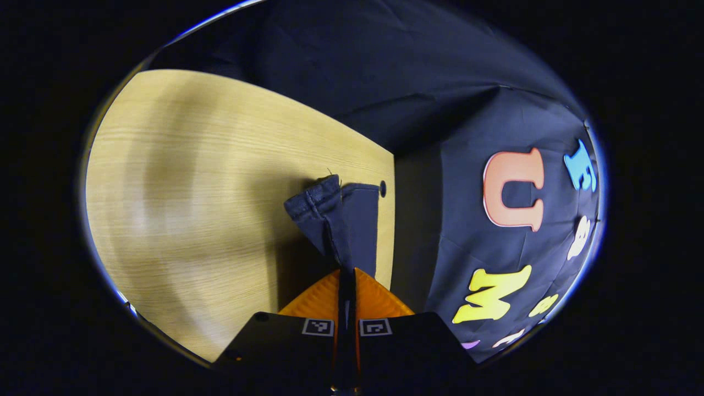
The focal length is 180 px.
| real distance the spot at pixel (365, 198) to the spot at pixel (441, 290) | 513 mm. |
| depth diff the spot at pixel (441, 290) - the spot at pixel (365, 198) | 138 mm. |
| range to the spot at pixel (410, 113) | 551 mm. |
| measured depth of the spot at pixel (244, 212) | 155 mm. |
| the spot at pixel (403, 270) vs the spot at pixel (232, 135) nearer | The spot at pixel (232, 135). |
